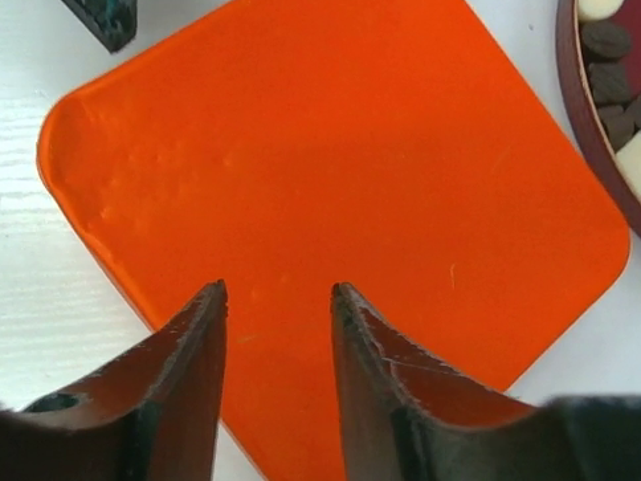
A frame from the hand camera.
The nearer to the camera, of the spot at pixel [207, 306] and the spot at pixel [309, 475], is the spot at pixel [207, 306].
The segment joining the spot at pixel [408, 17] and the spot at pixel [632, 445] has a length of 22.6 cm.
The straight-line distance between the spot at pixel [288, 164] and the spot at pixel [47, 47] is 14.0 cm.
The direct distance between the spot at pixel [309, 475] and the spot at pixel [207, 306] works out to 10.3 cm.
